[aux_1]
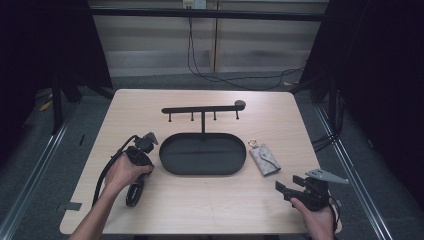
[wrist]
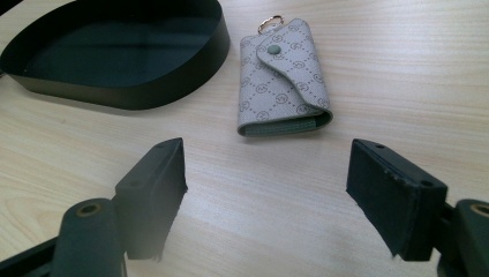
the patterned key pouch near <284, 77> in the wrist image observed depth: 7 in
